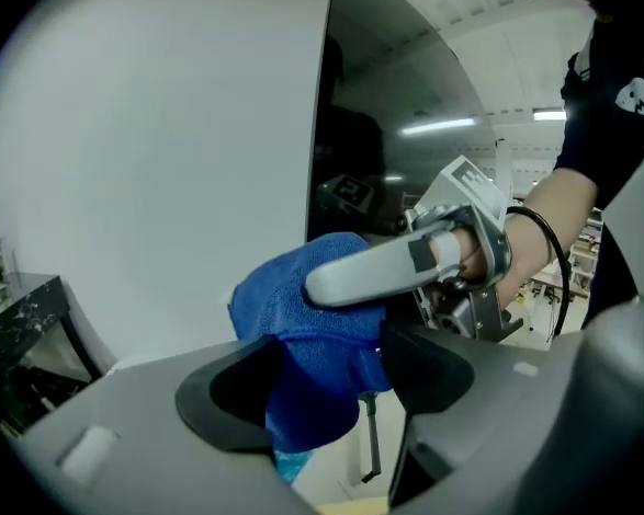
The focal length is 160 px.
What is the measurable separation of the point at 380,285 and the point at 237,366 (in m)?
0.09

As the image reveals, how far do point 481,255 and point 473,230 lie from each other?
2.2 cm

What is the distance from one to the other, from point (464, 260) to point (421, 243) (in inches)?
1.96

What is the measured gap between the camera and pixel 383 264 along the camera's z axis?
0.322 feet

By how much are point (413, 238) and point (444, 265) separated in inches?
1.41

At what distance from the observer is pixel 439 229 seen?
0.356ft

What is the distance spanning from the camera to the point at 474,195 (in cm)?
10.7

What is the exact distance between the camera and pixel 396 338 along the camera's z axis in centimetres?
7.0

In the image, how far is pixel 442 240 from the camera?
0.11 metres

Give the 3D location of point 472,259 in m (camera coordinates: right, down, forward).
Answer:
(0.122, 0.003, 0.106)

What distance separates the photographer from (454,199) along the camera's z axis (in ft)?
0.38

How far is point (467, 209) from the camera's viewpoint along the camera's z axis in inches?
4.19

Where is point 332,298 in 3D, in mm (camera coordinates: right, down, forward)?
(7, 25, 99)

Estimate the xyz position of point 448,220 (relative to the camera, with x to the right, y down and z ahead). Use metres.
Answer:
(0.101, -0.029, 0.111)

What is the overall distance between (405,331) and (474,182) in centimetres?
15.3

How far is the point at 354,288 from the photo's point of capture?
0.325 feet

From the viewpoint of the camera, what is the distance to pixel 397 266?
98 millimetres
